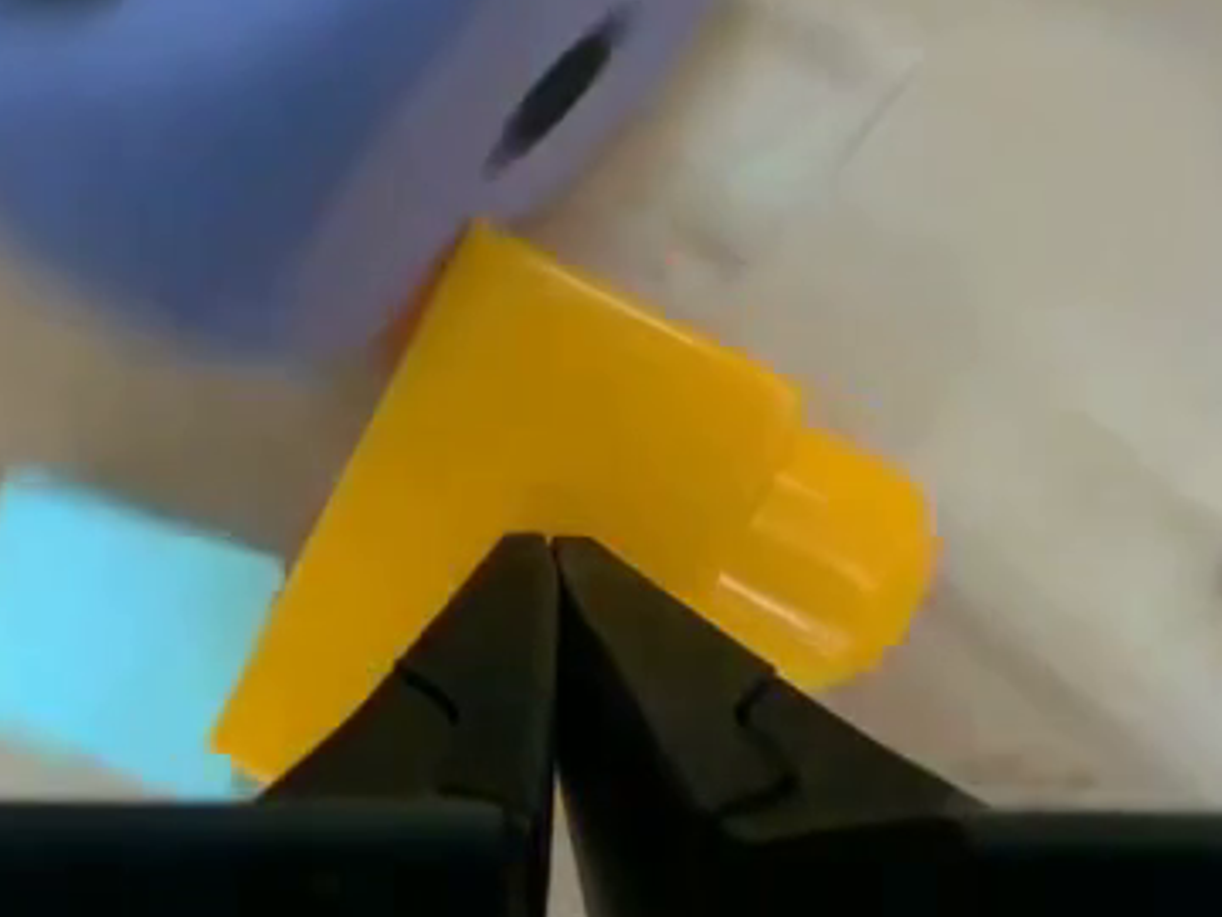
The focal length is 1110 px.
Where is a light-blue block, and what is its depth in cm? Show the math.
Position in the image: (120, 602)
Edges: (82, 751), (158, 522)
Span in pixels = √((158 − 82)² + (751 − 522)²) = 241 px
True span ≈ 3.0 cm
Distance = focal length × true span ÷ span in pixels = 1110 × 3.0 ÷ 241 = 13.8 cm
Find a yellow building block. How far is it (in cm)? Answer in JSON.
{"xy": [571, 422], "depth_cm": 10.8}
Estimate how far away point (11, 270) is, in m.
0.142
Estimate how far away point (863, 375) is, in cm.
12.7
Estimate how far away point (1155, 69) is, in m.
0.121
